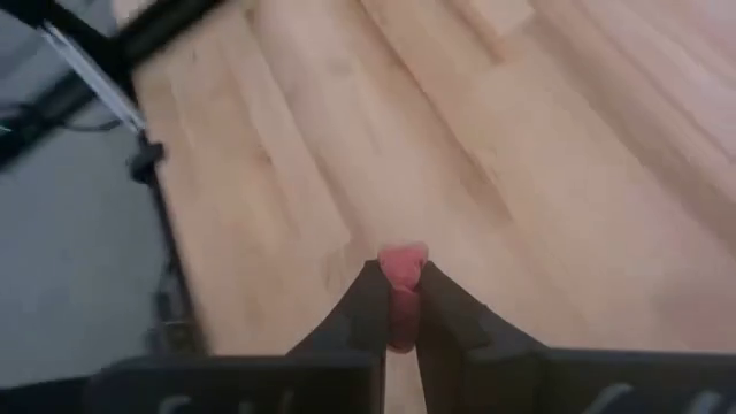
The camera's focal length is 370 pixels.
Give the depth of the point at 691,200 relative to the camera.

291 mm

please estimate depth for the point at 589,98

335 mm

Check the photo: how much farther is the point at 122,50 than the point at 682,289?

279 mm

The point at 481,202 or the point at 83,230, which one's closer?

the point at 481,202

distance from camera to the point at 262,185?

431 mm

